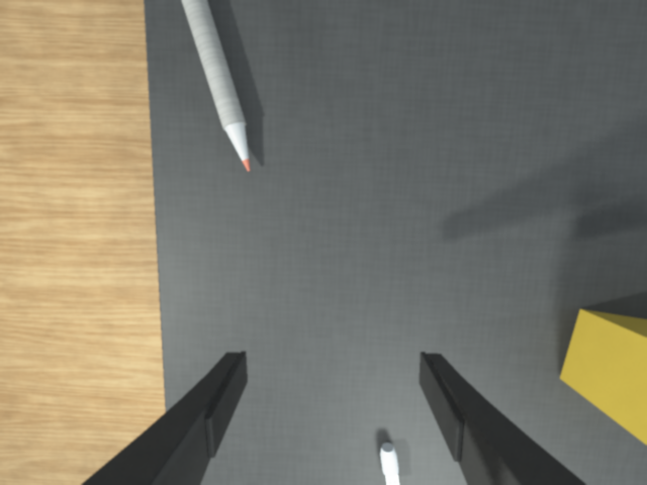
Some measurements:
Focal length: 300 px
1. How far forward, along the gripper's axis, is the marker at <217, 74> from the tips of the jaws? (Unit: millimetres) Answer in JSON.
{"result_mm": 82}
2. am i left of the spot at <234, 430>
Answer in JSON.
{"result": false}
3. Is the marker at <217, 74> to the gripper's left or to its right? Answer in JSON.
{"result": "left"}
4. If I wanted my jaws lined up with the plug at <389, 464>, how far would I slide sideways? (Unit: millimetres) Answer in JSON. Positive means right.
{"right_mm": 41}
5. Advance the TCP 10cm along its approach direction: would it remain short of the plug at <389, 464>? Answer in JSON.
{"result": false}
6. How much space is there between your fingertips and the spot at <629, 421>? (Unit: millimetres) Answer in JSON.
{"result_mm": 176}
